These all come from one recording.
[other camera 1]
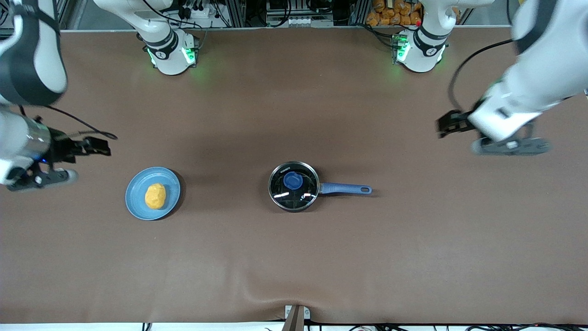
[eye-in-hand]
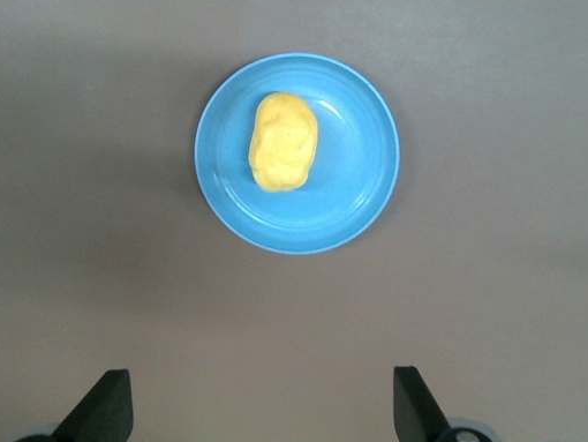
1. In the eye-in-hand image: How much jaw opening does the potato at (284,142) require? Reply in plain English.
I'd say 6.1 cm.
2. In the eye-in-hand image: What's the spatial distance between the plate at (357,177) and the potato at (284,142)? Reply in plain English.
About 9.2 cm apart.
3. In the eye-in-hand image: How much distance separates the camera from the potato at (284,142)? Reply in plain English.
The depth is 40.6 cm.
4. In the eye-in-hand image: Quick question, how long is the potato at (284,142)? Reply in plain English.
Somewhere around 9.1 cm.
